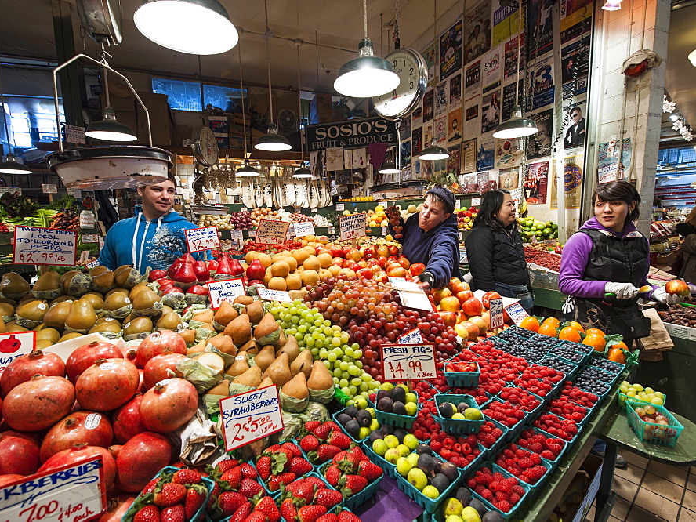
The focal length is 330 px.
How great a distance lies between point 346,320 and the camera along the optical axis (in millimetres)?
1794

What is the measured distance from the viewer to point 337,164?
4.32 meters

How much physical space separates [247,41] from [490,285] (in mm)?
7365

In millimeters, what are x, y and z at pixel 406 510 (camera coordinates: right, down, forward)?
(195, 836, 1088)

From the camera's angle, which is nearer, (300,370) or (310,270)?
(300,370)

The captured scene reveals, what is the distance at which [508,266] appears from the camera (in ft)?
10.7

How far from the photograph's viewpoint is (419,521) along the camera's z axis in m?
1.09

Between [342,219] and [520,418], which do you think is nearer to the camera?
[520,418]

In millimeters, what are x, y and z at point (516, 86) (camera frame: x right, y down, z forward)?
(2552, -2635, 4908)

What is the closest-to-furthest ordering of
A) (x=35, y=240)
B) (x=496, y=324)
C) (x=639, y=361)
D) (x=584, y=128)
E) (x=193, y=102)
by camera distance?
(x=35, y=240), (x=496, y=324), (x=639, y=361), (x=584, y=128), (x=193, y=102)

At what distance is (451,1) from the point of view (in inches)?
249

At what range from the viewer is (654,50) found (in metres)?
3.82

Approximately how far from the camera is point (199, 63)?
826 centimetres

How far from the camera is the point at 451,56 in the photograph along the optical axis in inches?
273

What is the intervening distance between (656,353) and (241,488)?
11.8 feet

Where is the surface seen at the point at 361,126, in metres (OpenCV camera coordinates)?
(0.15, -1.51, 3.65)

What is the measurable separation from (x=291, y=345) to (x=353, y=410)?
0.42 m

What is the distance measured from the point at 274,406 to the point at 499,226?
114 inches

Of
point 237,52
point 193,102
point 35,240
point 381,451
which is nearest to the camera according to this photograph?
point 381,451

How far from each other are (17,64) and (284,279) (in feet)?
37.7

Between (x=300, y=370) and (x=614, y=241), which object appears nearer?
(x=300, y=370)

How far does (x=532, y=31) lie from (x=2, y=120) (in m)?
13.3

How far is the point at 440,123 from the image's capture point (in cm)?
751
